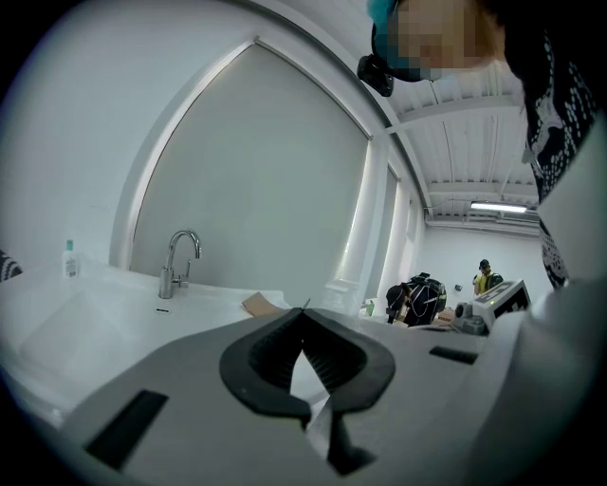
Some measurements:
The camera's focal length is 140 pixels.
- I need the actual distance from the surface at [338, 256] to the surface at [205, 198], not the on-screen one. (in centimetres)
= 113.9
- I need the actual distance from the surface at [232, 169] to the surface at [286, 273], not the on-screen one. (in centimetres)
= 73.8
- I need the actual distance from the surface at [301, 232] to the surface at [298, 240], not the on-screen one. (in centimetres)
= 6.5
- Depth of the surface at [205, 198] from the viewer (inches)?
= 24.6
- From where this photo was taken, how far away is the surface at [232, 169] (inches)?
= 27.0
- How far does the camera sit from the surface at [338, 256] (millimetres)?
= 1322
